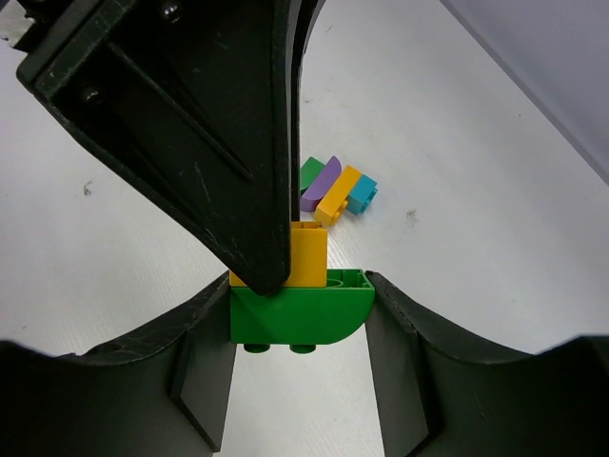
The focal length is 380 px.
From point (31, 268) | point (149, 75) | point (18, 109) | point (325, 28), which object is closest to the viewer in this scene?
point (149, 75)

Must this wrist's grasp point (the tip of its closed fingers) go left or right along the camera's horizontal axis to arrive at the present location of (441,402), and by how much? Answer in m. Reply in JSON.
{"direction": "right", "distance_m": 0.023}

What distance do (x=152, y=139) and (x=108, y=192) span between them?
1.109 ft

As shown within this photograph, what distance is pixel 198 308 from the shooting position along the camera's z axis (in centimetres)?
10.3

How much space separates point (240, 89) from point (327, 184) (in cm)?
29.8

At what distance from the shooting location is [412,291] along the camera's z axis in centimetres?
39.4

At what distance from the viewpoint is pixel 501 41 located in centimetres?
56.0

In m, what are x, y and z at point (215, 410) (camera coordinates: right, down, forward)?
(-0.025, 0.053, 0.108)

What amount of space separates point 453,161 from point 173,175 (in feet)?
1.391

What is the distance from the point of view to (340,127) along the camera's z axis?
0.461m

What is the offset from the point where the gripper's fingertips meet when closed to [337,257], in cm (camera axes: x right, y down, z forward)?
(3.8, 1.2, 25.0)

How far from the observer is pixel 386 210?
42.5 cm

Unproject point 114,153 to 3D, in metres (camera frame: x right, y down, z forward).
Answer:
(-0.050, -0.020, 0.100)

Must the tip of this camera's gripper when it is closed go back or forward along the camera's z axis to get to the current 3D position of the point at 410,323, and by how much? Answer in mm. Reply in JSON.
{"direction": "back", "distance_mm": 59}

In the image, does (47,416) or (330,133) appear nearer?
(47,416)

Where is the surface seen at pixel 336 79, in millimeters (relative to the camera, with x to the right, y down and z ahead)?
(46, -193, 490)

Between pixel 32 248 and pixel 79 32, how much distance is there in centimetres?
36.1

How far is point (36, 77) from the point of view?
89 millimetres

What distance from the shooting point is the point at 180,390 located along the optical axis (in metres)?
0.079

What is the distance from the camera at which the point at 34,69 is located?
0.290 ft

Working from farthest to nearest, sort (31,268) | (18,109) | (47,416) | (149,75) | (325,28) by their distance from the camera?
(325,28) → (18,109) → (31,268) → (149,75) → (47,416)

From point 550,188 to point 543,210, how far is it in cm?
3.5

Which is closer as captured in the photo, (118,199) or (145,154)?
(145,154)

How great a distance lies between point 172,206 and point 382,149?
384 mm

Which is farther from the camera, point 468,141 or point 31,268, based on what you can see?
point 468,141

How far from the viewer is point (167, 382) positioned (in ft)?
0.241

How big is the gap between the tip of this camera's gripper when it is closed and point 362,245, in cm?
26.6
